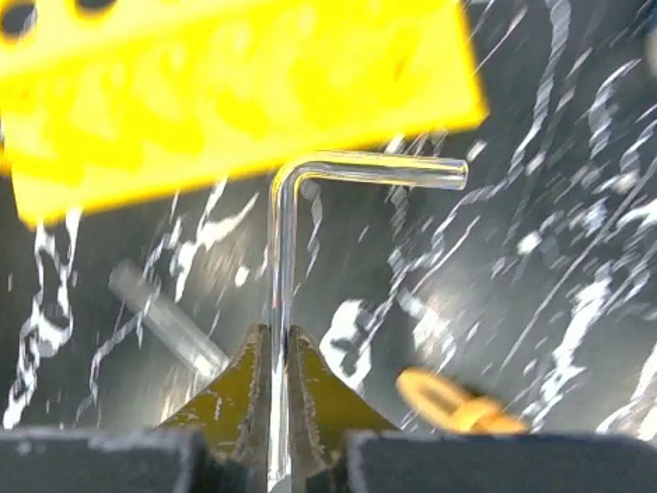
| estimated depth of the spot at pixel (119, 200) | 27.8 centimeters |
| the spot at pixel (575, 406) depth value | 25.6 centimeters |
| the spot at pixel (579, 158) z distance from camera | 25.6 centimeters |
